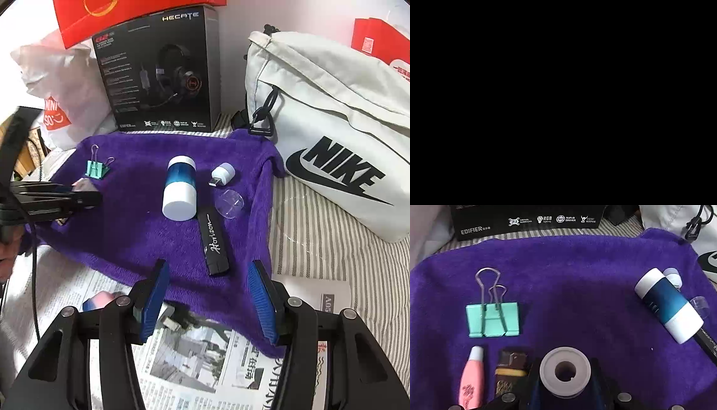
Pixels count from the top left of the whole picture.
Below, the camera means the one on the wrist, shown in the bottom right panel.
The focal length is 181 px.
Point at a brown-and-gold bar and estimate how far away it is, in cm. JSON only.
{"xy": [511, 375], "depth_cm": 11.5}
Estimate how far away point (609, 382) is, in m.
0.090
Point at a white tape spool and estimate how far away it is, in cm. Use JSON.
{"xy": [565, 372], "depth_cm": 10.8}
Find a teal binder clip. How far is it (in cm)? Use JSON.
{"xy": [493, 319], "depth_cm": 13.1}
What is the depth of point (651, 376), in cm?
13.9
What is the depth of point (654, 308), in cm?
16.0
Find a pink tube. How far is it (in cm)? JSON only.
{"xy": [471, 383], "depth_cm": 10.5}
